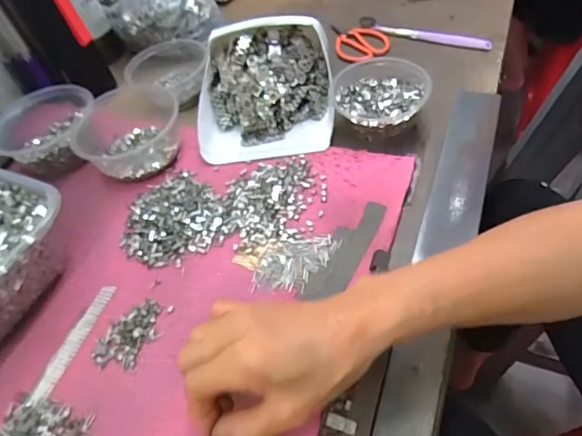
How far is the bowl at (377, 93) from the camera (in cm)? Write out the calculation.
Opposite edges: (334, 92), (431, 92)
Real size across the view ≈ 10.5 cm
Size in the image = 431 − 334 = 97 px
Focal length ≈ 470 px
Distance from the camera = focal length × real size / size in the image = 470 × 10.5 / 97 = 50.9 cm
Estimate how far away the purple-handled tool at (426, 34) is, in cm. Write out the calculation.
Opposite edges: (359, 23), (492, 47)
Real size across the view ≈ 17.9 cm
Size in the image = √((492 − 359)² + (47 − 23)²) = 135 px
Distance from the camera = focal length × real size / size in the image = 470 × 17.9 / 135 = 62.3 cm
